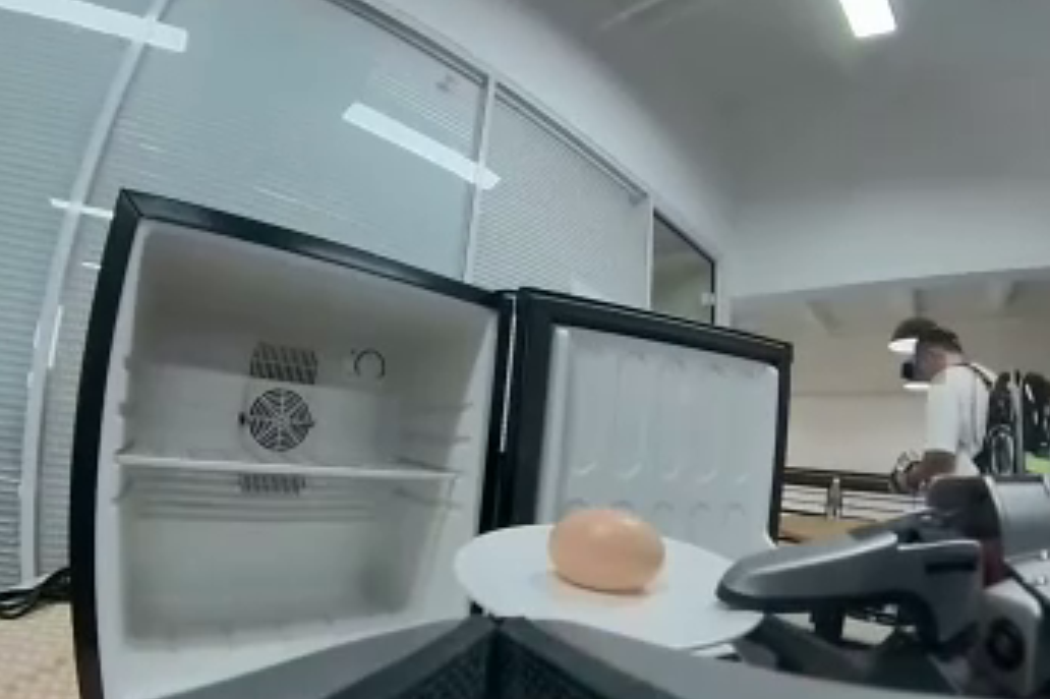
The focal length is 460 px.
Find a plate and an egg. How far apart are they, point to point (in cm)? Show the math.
Plate: at (520, 578), depth ~ 21.7 cm
Egg: at (608, 547), depth ~ 20.8 cm
Offset across the image ~ 4.5 cm
Depth offset = 21.7 - 20.8 = 0.9 cm
Straight-line distance = sqrt(offset across the image**2 + depth offset**2) = sqrt(4.5**2 + 0.9**2) = 4.6 cm
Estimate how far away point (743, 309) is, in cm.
291.7
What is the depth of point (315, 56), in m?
1.137
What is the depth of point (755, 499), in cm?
55.9
